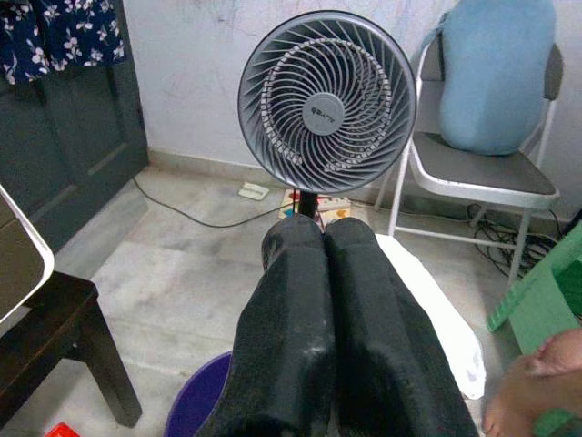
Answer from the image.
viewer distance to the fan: 0.522 m
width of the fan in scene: 0.253 m
